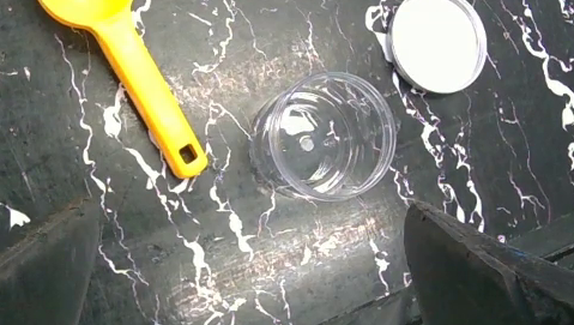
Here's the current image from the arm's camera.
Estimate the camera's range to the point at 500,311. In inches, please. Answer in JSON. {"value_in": 3.8}
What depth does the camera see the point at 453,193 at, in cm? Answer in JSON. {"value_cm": 42.2}
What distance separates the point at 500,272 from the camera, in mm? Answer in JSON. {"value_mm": 96}
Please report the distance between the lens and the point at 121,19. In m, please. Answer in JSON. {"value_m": 0.312}
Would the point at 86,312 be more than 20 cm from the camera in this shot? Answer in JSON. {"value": true}
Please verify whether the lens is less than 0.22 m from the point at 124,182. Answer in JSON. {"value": false}
